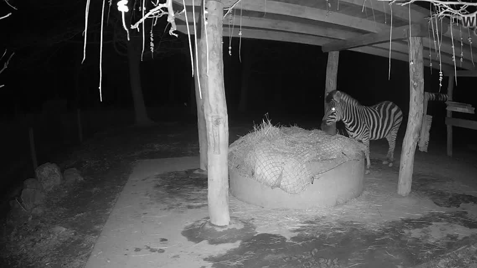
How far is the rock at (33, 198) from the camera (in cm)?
566.0
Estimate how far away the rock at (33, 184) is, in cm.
602.7
